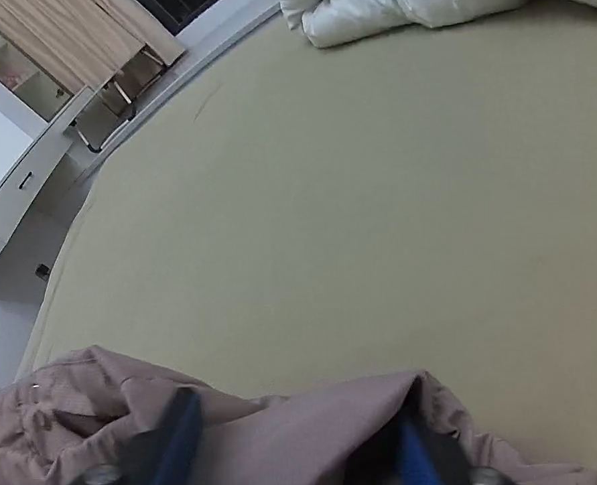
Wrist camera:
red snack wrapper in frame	NO
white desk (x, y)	x=9, y=201
